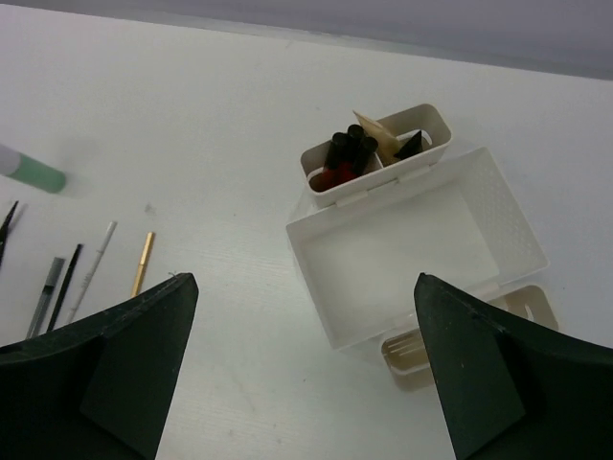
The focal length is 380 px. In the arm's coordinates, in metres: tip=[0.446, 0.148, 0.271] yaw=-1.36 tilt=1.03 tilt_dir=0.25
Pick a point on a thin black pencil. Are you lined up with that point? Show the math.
Thin black pencil: pixel (78, 251)
Spot straight below the gripper: (324, 289)
Gap right in the picture ≈ -0.299 m
Gap up in the picture ≈ 0.046 m
Picture right, in the arm's axes = (cos(yaw), sin(yaw)) = (cos(-1.36), sin(-1.36)) = (0.209, -0.978)
Picture up, in the arm's axes = (-sin(yaw), cos(yaw)) = (0.978, 0.209)
Move = gap right × picture right + gap up × picture up = -0.299 × (0.209, -0.978) + 0.046 × (0.978, 0.209) = (-0.018, 0.302) m
Target = tip + move = (0.446, 0.148) + (-0.018, 0.302) = (0.428, 0.450) m
Length of the move = √((-0.018)² + 0.302²) = 0.303 m
Lined up (within 0.02 m)? 0.303 ≥ 0.02, so no
